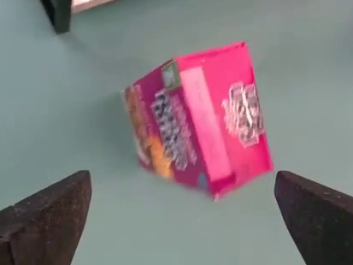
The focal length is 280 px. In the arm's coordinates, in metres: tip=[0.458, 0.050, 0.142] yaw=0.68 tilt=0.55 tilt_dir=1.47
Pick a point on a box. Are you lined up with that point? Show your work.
Box: at (200, 119)
Where the gripper would land: (110, 162)
Error right in the picture ≈ 0.016 m
Error up in the picture ≈ 0.027 m
Picture right, in the arm's axes = (cos(yaw), sin(yaw)) = (cos(0.68), sin(0.68)) = (0.778, 0.629)
Picture up, in the arm's axes = (-sin(yaw), cos(yaw)) = (-0.629, 0.778)
Move = error right × picture right + error up × picture up = 0.016 × (0.778, 0.629) + 0.027 × (-0.629, 0.778) = (-0.005, 0.031) m
New position = tip + move = (0.458, 0.050) + (-0.005, 0.031) = (0.453, 0.081) m
Distance to move = √((-0.005)² + 0.031²) = 0.031 m
Lined up (within 0.02 m)? 0.031 ≥ 0.02, so no
